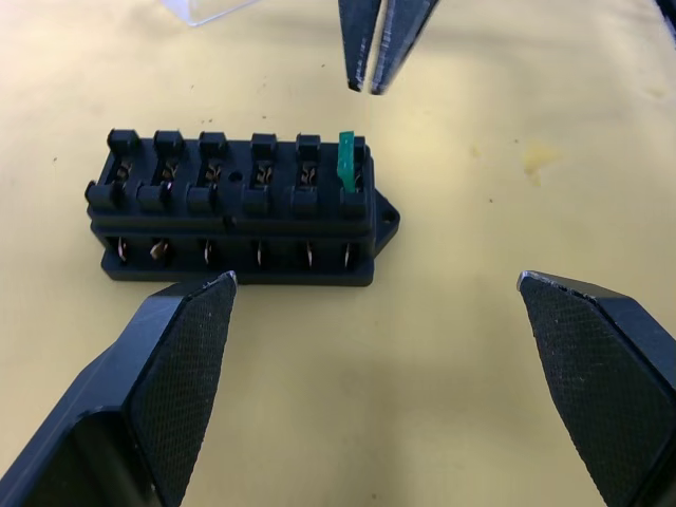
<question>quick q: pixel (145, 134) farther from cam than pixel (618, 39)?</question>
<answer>No.</answer>
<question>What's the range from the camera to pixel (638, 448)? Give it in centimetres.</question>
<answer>It's roughly 6.3 cm from the lens.</answer>
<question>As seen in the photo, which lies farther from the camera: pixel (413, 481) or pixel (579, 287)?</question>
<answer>The more distant is pixel (413, 481).</answer>
